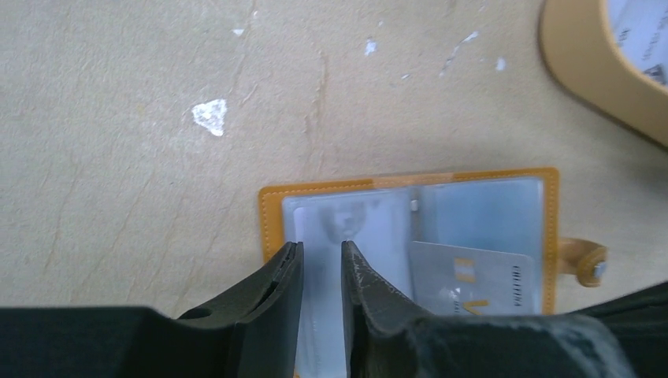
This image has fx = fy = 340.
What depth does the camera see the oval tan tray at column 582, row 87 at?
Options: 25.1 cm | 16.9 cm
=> 16.9 cm
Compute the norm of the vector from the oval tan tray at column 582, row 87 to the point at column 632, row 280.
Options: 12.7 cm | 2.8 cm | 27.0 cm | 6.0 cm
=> 12.7 cm
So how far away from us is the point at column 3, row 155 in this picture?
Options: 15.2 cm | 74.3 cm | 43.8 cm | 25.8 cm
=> 15.2 cm
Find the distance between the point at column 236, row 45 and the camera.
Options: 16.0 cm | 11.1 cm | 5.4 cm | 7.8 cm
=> 16.0 cm
